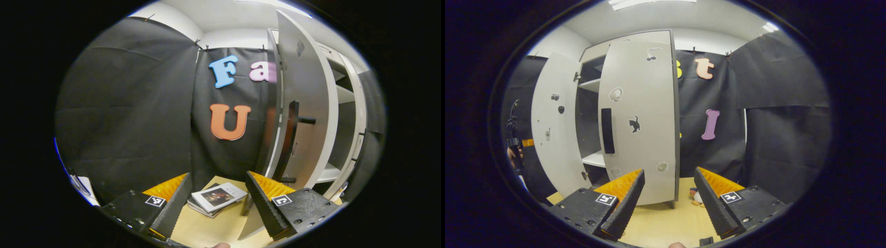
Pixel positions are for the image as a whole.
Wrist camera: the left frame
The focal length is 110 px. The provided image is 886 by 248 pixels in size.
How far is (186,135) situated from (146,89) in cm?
49.7

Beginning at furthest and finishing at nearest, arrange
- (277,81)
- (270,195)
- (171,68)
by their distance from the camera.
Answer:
1. (171,68)
2. (277,81)
3. (270,195)

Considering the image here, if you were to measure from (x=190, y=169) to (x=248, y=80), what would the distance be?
3.380ft

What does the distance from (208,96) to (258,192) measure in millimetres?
885

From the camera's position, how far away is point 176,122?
0.756 m

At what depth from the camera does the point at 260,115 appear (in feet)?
2.642

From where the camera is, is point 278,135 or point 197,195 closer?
point 278,135

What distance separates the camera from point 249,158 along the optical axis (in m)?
0.845

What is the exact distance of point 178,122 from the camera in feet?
2.538

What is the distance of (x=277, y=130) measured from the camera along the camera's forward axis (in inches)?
12.27

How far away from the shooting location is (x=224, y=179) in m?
0.843

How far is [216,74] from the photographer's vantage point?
33.85 inches

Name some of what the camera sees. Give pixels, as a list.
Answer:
- wooden table [206, 227]

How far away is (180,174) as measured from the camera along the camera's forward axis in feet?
2.666

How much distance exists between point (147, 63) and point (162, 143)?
24.63 inches

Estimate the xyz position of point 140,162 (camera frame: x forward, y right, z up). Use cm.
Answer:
(54.6, -51.9, -27.2)

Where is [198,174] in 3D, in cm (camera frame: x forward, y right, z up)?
(100.3, -21.3, -55.6)

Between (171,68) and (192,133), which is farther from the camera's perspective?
(192,133)
